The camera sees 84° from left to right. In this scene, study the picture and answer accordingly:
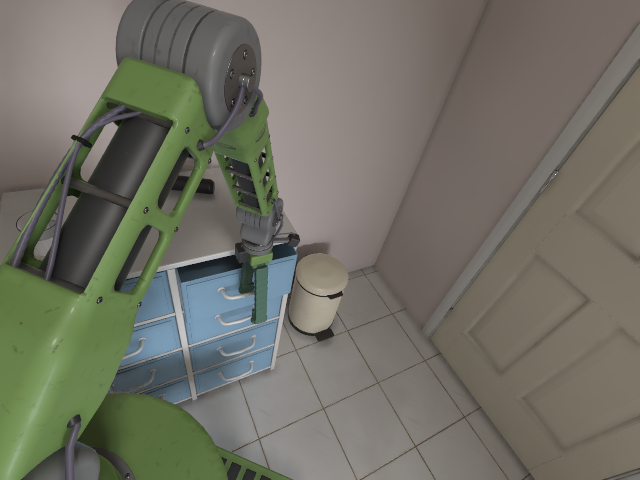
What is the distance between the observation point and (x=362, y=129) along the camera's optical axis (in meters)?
1.405

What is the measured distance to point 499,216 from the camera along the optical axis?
1.388m

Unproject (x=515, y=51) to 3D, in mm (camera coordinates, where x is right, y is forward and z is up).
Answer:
(667, 1203, 643)

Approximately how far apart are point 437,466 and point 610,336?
0.849 meters

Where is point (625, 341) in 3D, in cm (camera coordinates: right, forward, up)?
(95.5, 110.2, -31.7)

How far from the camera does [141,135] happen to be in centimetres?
30.2

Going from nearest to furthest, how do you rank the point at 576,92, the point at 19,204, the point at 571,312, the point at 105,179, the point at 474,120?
the point at 105,179 < the point at 19,204 < the point at 576,92 < the point at 571,312 < the point at 474,120

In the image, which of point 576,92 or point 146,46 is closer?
point 146,46

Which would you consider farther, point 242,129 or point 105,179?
point 242,129

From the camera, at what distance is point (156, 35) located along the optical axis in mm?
300

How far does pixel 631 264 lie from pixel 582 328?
0.922 ft

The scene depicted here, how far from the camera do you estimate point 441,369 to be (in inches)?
70.96

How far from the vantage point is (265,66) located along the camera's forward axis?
1056 millimetres

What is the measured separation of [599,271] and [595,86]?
55.9 centimetres

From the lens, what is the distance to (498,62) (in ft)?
4.144

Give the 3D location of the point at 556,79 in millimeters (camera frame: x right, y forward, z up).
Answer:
(745, 1110, 506)

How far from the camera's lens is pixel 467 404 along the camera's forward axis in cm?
169.4

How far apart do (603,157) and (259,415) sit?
1.546m

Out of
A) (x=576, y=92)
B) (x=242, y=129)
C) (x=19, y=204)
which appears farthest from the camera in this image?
(x=576, y=92)

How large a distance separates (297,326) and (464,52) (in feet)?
4.634

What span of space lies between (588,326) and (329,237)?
110.4 cm

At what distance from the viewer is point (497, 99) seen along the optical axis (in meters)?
1.295
